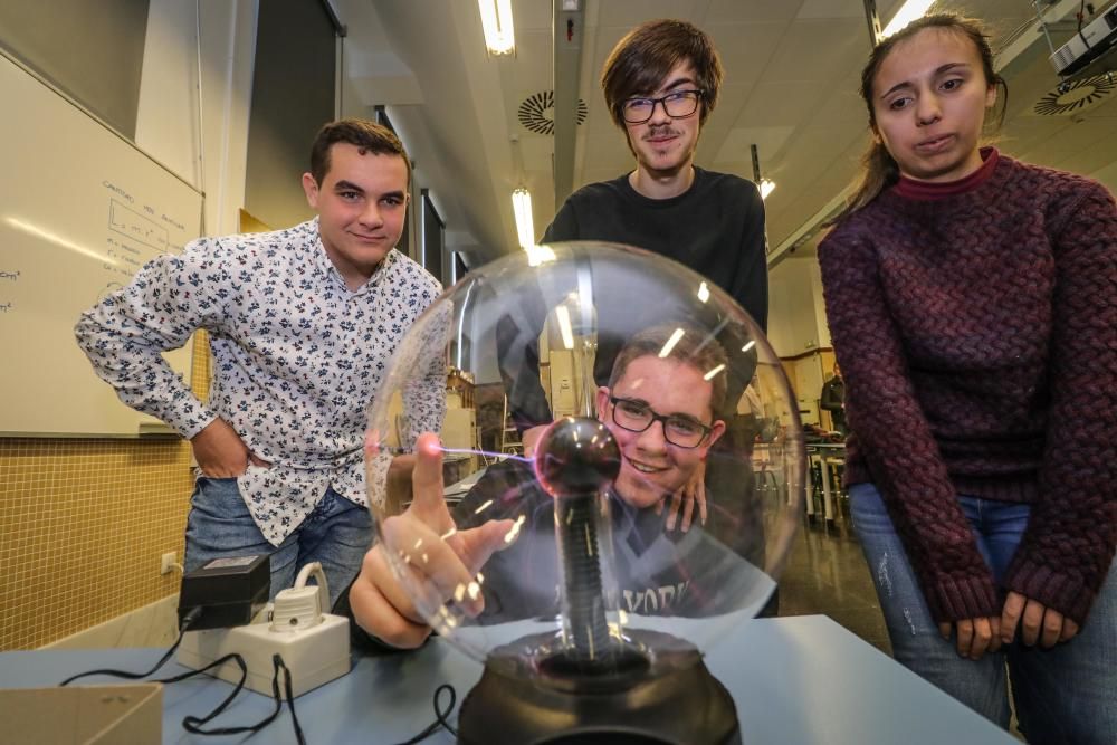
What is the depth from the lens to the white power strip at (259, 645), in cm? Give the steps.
Edge pixels: (177, 662), (350, 641)
True size parallel to the image plane: about 16.4 cm
Apparent size = sqrt((350 - 177)^2 + (662 - 641)^2) = 174 px
Focal length: about 550 px
Distance from the camera = focal length * true size / apparent size = 550 * 16.4 / 174 = 51.8 cm
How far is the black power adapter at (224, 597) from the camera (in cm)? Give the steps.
Edge pixels: (179, 591), (270, 591)
True size parallel to the image plane: about 9.0 cm
Apparent size = 270 - 179 = 91 px
Distance from the camera = focal length * true size / apparent size = 550 * 9.0 / 91 = 54.4 cm
